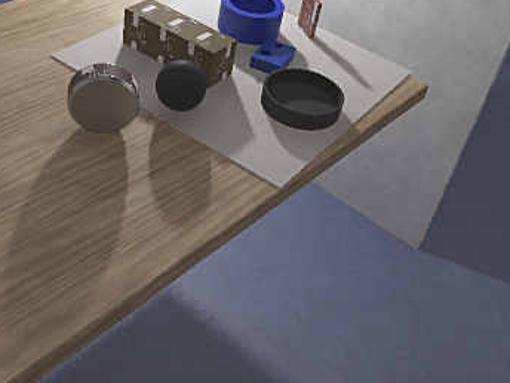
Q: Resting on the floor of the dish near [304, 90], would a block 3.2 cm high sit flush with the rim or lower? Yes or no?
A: No
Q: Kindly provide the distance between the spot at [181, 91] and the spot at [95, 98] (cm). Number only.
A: 11.1
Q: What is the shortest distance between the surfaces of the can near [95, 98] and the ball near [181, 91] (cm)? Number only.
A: 3.3
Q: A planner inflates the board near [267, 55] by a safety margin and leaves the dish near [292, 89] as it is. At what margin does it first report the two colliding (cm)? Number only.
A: 1.6
